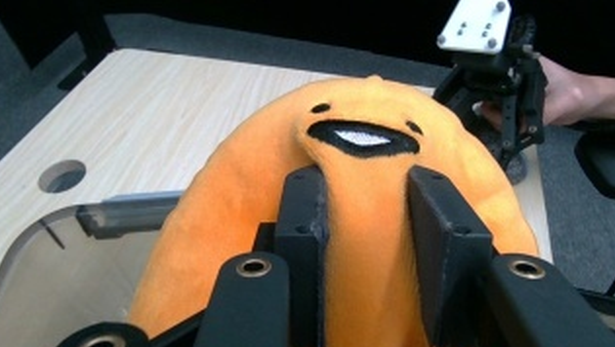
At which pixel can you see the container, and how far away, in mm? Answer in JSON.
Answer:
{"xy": [30, 279], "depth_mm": 270}

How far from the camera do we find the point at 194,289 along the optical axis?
106 mm

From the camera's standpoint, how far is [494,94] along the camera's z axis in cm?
36.6

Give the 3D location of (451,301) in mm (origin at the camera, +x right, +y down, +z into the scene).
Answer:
(28, 24, 79)

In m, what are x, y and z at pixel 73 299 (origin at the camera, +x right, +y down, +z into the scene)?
(-0.167, 0.090, 0.308)

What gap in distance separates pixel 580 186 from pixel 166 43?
1.561 metres

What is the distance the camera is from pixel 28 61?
1.492 metres

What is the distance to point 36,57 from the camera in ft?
4.985

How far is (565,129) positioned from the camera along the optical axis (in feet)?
4.711

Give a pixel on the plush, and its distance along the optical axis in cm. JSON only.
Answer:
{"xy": [362, 133], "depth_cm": 12.1}

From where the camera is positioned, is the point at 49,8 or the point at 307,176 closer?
the point at 307,176

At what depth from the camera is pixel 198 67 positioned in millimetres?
611

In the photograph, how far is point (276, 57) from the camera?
1.594m

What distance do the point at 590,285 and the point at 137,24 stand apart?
1.863m

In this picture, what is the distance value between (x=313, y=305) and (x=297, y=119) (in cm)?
6.3

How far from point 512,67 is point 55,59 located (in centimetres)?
201.0

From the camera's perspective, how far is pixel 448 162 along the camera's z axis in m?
0.123

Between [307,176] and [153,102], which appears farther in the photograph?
[153,102]

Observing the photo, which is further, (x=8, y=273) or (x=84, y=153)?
(x=84, y=153)
